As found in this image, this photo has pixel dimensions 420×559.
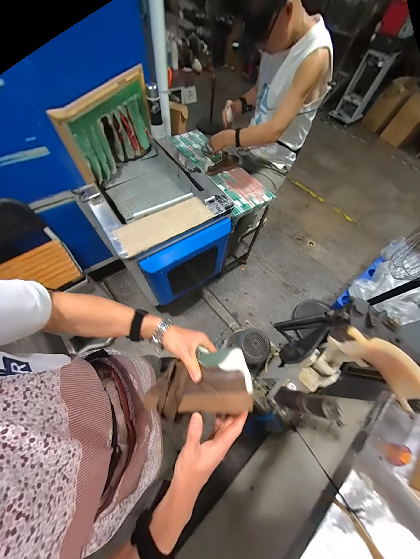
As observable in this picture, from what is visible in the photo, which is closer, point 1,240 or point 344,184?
point 1,240

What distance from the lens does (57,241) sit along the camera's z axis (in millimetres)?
903

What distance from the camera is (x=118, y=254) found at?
0.737m

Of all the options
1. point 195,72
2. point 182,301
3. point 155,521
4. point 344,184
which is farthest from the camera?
point 344,184

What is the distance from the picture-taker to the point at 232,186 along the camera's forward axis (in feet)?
3.592

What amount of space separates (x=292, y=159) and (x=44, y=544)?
1.511 metres

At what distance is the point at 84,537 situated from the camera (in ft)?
0.803

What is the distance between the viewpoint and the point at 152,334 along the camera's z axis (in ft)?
1.261

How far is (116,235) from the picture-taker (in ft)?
2.529

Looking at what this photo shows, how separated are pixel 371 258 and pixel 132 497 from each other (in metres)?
2.301

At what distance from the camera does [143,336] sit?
0.381 metres

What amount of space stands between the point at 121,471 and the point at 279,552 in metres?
0.529

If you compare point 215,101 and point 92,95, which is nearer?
point 92,95

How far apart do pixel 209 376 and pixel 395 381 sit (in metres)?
0.386

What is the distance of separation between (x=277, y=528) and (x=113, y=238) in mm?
1143

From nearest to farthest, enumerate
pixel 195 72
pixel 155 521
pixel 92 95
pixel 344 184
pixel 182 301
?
pixel 155 521 → pixel 92 95 → pixel 182 301 → pixel 195 72 → pixel 344 184

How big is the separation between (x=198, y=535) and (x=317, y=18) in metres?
2.269

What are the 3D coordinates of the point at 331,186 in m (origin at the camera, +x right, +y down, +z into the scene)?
(1.324, -1.011, 2.017)

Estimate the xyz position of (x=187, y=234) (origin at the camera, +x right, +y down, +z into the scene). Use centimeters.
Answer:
(-10.3, -20.3, 83.5)

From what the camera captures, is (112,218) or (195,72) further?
(195,72)

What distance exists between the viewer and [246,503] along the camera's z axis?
79.1 centimetres

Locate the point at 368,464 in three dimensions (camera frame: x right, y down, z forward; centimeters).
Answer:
(44.7, 52.5, 52.1)

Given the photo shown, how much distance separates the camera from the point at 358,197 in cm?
201.4
